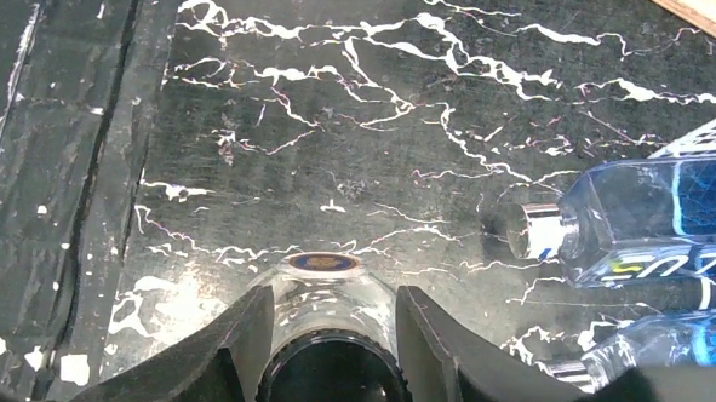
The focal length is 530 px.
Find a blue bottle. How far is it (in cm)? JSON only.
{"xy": [694, 216], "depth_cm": 29.3}
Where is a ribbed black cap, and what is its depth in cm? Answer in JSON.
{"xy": [334, 397], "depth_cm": 9.4}
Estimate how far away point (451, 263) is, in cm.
35.7
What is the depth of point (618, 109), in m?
0.386
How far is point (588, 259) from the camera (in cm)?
30.1
